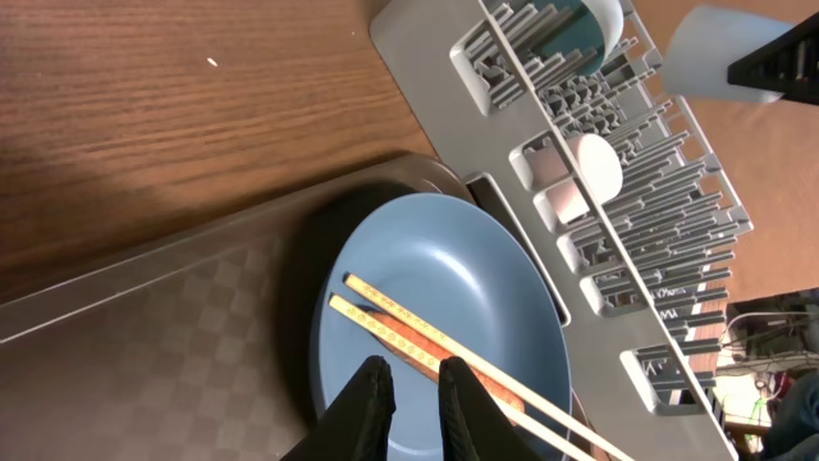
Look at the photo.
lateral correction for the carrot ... Right by 0.1 inches.
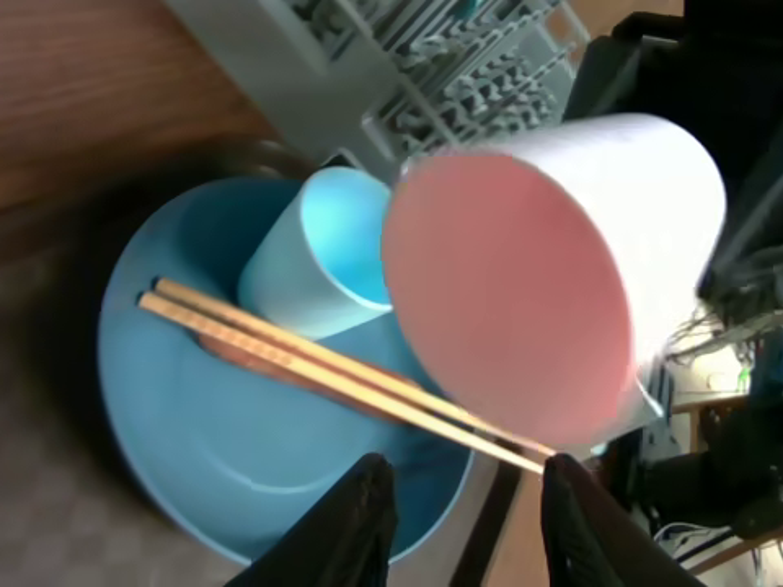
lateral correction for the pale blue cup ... Left by 2.6 inches.
